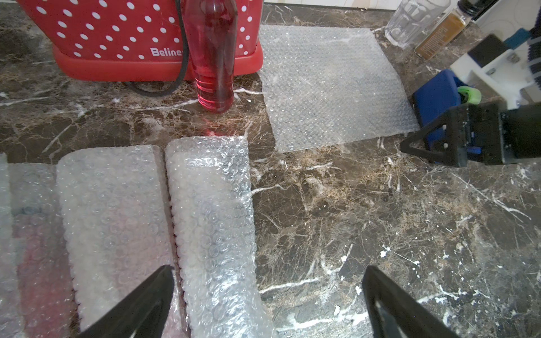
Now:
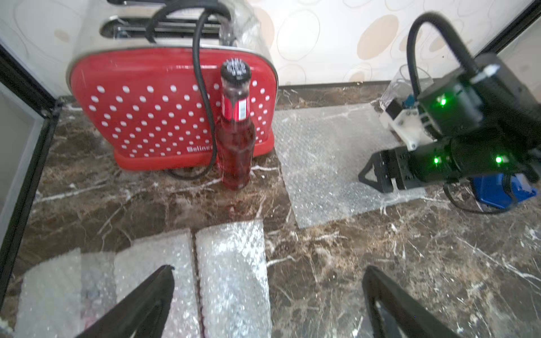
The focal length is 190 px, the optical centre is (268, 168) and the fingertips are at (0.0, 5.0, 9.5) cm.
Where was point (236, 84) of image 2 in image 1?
out of view
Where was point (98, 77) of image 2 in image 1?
out of view
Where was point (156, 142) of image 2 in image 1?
[109, 38]
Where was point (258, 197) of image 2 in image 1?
[243, 122]
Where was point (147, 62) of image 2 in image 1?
out of view
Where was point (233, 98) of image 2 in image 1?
out of view
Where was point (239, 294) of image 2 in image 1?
[218, 211]
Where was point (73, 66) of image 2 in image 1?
out of view
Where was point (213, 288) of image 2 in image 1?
[186, 204]
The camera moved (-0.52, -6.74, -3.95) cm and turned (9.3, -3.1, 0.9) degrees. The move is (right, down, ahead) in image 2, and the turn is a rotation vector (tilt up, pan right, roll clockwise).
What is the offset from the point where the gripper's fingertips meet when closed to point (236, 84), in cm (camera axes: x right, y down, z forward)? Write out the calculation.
In image 1: out of view, so can't triangulate
Estimated depth ≈ 17.0 cm
Right of the camera ≈ -2.8 cm
Down from the camera ≈ -7.1 cm
From the fingertips = (right, down, depth) − fingertips = (-2.8, -7.1, 17.0) − (0.0, 5.0, 9.5) = (-2.8, -12.1, 7.5) cm
Between the fingers? no
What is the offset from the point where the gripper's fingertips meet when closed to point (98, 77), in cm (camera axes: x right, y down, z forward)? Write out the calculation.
In image 1: out of view, so can't triangulate
Estimated depth ≈ 19.2 cm
Right of the camera ≈ -17.2 cm
Down from the camera ≈ -8.7 cm
From the fingertips = (right, down, depth) − fingertips = (-17.2, -8.7, 19.2) − (0.0, 5.0, 9.5) = (-17.2, -13.7, 9.7) cm
Between the fingers? no
